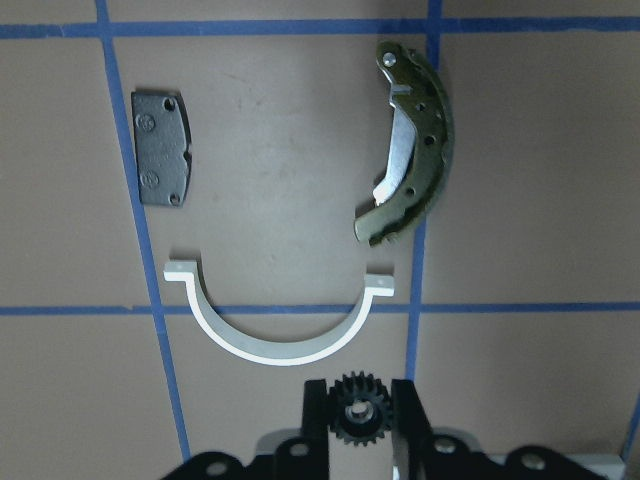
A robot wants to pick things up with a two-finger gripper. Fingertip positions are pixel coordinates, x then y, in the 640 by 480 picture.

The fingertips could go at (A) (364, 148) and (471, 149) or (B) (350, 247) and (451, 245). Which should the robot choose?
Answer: A

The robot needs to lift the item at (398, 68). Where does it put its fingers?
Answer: [[374, 148], [458, 156]]

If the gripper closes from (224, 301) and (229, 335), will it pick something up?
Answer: No

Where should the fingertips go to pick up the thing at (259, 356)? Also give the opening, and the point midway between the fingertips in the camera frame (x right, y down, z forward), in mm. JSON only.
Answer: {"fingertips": [[280, 369], [289, 329]], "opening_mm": 49, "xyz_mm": [-37, 105, 450]}

